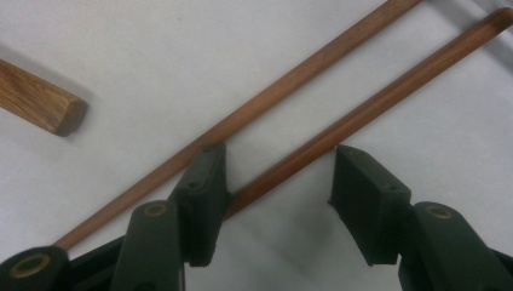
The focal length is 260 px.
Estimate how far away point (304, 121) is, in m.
0.106
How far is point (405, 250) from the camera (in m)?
0.064
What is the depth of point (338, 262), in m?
0.110
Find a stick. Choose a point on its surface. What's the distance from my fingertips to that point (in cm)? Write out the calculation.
Where the fingertips would meet: pixel (277, 160), depth ≈ 11.2 cm
Stick: pixel (33, 98), depth ≈ 9.5 cm
Ahead = object depth - fingertip depth = 9.5 - 11.2 = -1.7 cm
Right of the fingertips ≈ -9.0 cm
Down from the fingertips ≈ -2.3 cm
Straight-line distance = √(ahead² + right² + down²) = √((-1.7)² + (-9.0)² + (-2.3)²) = 9.4 cm
